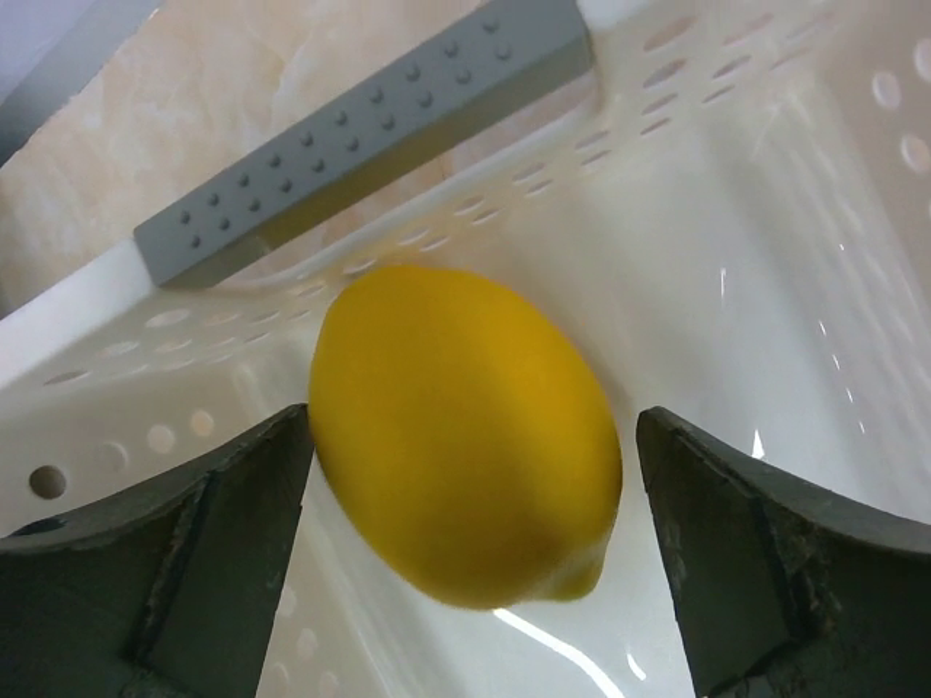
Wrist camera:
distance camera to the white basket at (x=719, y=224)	0.15 metres
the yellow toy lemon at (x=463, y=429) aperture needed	0.07 metres
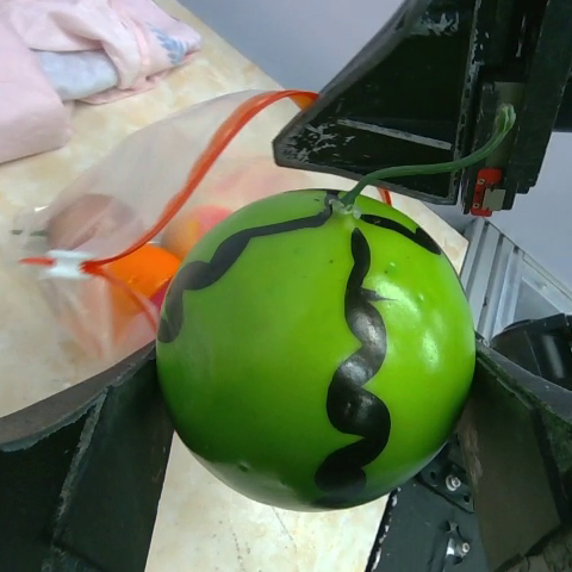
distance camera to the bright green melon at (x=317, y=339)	0.09 metres
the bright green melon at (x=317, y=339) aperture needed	0.07 metres
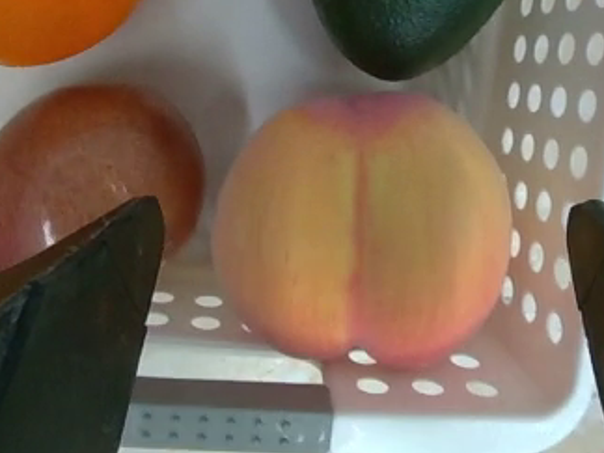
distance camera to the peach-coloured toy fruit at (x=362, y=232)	0.17 metres
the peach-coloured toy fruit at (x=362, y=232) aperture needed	0.08 metres
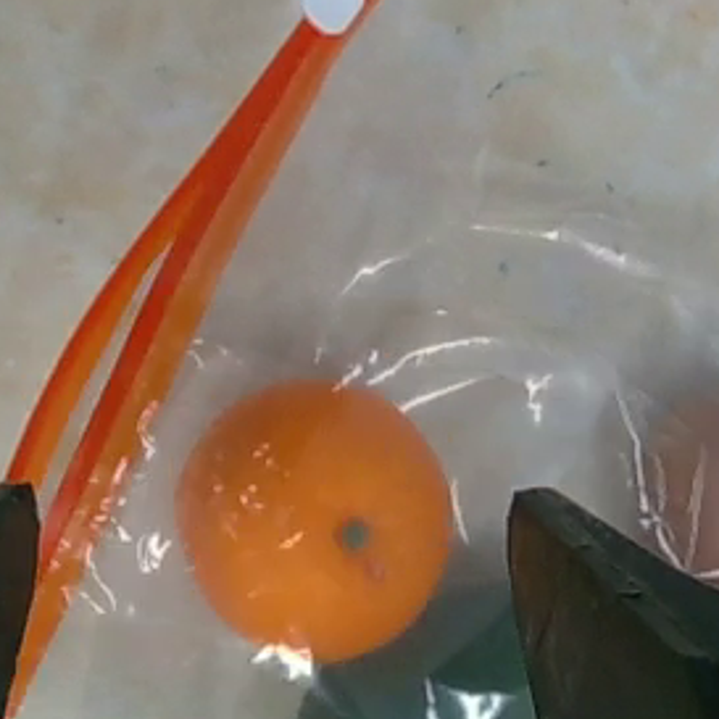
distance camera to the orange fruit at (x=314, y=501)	0.26 metres
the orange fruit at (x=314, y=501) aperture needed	0.07 metres
